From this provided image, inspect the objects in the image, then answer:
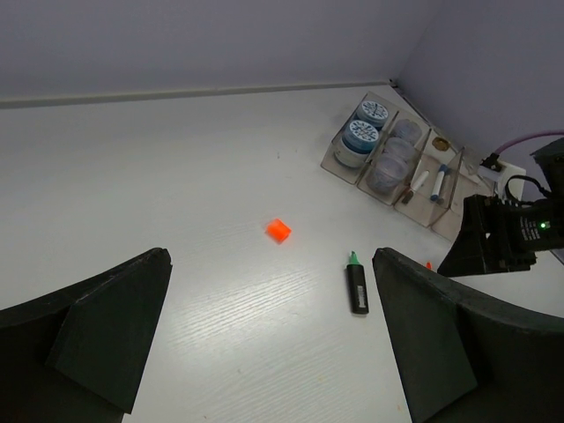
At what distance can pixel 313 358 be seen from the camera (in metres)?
0.431

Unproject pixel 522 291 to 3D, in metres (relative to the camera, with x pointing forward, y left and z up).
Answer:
(0.601, -0.419, -0.131)

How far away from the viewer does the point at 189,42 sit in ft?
2.107

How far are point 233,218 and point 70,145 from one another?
276mm

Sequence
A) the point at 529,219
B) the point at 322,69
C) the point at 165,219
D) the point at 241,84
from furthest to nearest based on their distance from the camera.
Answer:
the point at 322,69
the point at 241,84
the point at 165,219
the point at 529,219

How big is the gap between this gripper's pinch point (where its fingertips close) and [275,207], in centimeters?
41.5

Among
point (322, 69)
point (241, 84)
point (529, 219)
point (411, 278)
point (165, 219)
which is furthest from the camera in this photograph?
point (322, 69)

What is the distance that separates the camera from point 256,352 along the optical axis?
41.6 centimetres

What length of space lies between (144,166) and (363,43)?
0.609 metres

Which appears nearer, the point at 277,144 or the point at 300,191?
the point at 300,191

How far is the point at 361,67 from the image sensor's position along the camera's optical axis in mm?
891

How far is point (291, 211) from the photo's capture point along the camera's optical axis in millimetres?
567

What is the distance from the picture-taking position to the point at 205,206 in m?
0.527

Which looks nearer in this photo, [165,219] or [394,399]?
[394,399]

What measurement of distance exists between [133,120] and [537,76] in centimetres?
79.3

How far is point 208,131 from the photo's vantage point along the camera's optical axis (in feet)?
2.067

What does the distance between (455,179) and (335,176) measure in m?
0.227

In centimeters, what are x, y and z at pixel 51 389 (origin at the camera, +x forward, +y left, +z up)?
(7.7, 5.2, -3.9)

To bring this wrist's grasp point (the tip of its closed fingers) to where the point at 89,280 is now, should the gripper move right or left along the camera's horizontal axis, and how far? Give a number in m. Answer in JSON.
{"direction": "left", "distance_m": 0.054}

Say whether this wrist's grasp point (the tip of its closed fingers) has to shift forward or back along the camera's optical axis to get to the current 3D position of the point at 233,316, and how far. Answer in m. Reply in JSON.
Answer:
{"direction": "forward", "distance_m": 0.286}

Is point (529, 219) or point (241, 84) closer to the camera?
point (529, 219)

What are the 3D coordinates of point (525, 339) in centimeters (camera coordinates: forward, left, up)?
(5.7, -4.0, -2.1)

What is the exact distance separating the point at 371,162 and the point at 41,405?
2.068 feet

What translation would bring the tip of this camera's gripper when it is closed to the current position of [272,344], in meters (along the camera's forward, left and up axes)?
(0.278, 0.009, -0.142)

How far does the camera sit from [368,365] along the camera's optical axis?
1.459 feet

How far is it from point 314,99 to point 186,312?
56.9cm

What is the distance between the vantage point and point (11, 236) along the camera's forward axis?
42.0 cm
